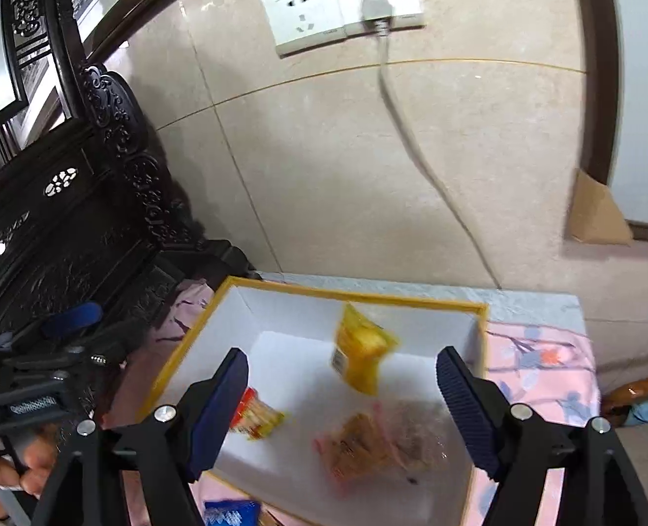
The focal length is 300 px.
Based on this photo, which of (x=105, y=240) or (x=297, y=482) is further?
(x=105, y=240)

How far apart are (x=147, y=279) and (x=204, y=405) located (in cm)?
53.2

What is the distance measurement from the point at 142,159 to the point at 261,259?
0.299 metres

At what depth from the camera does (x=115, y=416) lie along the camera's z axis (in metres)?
0.381

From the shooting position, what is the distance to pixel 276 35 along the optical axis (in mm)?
284

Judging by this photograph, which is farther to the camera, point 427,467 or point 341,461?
point 341,461

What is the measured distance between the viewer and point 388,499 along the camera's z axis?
0.240 meters

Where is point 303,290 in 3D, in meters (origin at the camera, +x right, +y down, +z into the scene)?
(-0.024, 0.033, 0.357)

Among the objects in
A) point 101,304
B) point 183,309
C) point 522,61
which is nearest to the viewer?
point 522,61

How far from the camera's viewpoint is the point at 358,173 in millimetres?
387

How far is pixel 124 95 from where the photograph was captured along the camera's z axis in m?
0.316

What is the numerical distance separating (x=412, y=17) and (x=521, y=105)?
149 millimetres

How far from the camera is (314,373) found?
393mm

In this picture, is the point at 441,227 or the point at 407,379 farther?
the point at 441,227

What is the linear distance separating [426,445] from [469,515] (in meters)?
0.102

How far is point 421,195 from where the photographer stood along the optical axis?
1.227ft

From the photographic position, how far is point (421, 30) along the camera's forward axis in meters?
0.234

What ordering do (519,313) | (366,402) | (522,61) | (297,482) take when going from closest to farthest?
(522,61)
(297,482)
(366,402)
(519,313)

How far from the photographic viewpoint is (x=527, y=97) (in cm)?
23.5

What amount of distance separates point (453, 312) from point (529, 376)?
157mm

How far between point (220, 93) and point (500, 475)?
476 millimetres

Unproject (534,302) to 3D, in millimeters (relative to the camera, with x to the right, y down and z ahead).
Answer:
(318, 58, 376)

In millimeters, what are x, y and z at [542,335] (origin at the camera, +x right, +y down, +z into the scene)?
(302, 99, 331)
